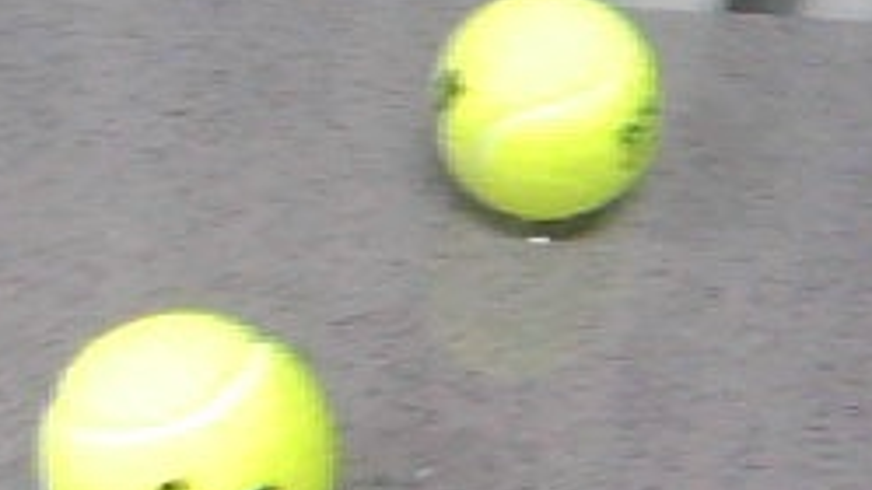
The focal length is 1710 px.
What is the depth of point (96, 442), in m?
0.37
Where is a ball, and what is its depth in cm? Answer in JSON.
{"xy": [187, 439], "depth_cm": 37.1}
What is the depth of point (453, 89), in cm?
49.9
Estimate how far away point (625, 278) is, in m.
0.51
